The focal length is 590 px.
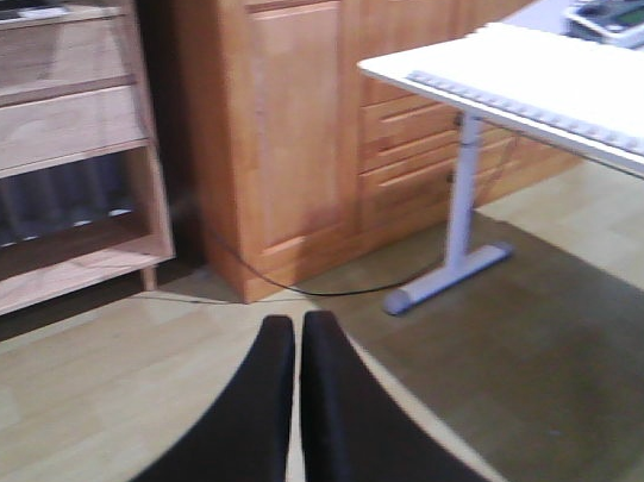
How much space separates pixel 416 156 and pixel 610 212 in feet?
2.36

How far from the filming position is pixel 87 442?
3.985 feet

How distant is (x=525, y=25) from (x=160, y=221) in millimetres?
1006

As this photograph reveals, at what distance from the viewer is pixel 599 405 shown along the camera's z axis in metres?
1.31

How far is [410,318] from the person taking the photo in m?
1.54

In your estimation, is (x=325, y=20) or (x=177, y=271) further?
(x=177, y=271)

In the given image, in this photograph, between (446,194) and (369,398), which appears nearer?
(369,398)

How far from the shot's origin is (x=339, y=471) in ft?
0.22

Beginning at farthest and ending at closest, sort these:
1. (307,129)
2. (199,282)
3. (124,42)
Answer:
(199,282) > (307,129) > (124,42)

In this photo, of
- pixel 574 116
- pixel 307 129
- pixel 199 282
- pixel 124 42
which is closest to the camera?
pixel 574 116

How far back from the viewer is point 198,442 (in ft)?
0.24

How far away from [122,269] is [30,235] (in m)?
0.35

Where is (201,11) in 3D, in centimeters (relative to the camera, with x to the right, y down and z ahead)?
(-25.8, -49.4, 123.4)

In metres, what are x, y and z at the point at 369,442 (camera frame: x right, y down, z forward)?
(0.006, 0.025, 0.074)

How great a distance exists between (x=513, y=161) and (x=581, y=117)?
1149 mm

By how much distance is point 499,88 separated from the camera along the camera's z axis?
103.3 centimetres

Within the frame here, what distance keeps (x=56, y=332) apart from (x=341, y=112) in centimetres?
91.5

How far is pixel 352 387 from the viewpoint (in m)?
0.09

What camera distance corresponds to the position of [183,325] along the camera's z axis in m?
1.51

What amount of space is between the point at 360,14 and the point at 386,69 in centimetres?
24.2

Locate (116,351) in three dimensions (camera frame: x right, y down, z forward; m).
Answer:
(-0.501, 0.269, 1.435)

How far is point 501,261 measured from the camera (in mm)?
1752

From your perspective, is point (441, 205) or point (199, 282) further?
point (441, 205)
